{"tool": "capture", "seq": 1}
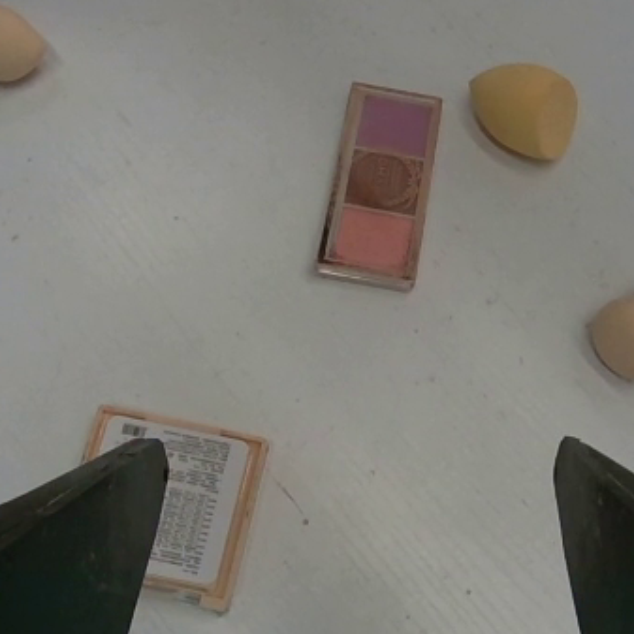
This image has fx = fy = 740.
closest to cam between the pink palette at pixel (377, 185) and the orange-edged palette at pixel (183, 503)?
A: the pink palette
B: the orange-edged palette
B
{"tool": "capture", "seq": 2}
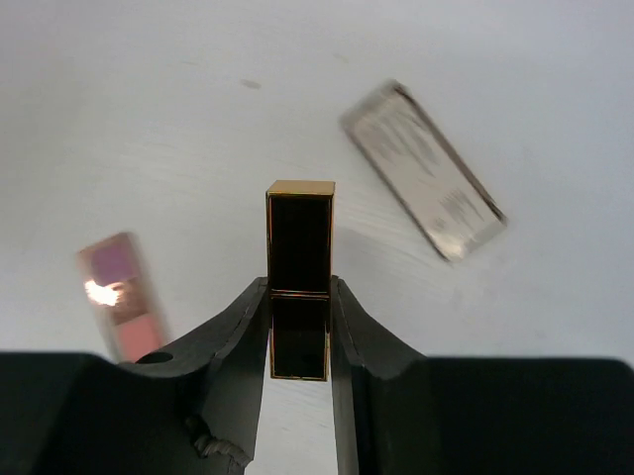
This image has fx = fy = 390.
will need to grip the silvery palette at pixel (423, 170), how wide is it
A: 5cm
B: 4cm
A
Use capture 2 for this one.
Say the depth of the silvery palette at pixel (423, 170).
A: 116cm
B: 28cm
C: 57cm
B
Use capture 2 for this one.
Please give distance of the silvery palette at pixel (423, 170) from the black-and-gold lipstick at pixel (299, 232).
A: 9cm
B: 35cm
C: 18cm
C
